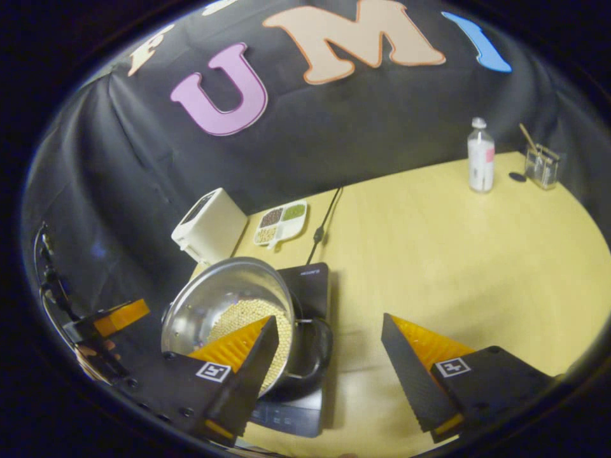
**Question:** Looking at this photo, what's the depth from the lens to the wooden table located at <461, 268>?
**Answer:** 21.8 cm

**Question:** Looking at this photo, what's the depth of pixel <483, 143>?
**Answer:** 21.8 cm

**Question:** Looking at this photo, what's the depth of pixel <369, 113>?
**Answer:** 36.7 cm

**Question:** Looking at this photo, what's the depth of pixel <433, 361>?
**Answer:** 6.5 cm

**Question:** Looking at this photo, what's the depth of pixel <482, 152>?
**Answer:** 23.2 cm

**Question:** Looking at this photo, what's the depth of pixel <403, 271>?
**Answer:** 26.6 cm

